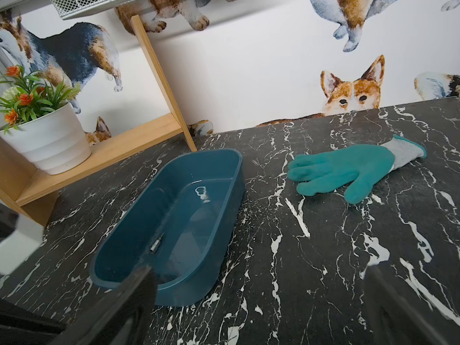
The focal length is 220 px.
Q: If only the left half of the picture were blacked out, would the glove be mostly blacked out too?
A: No
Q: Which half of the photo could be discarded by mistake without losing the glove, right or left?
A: Left
